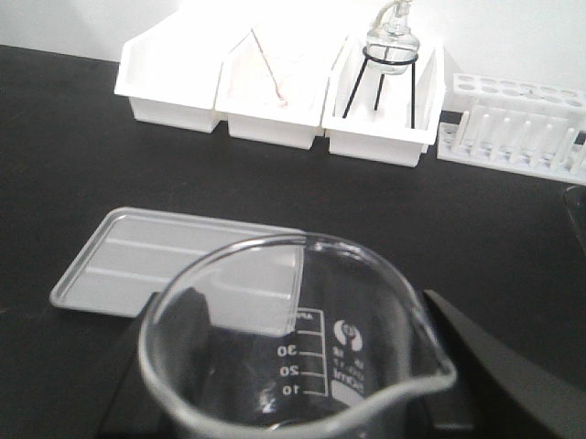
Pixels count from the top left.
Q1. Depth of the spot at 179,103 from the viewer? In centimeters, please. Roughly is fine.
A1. 66 cm

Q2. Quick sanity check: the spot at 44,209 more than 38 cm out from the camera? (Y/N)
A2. Y

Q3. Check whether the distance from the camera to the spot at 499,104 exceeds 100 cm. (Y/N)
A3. N

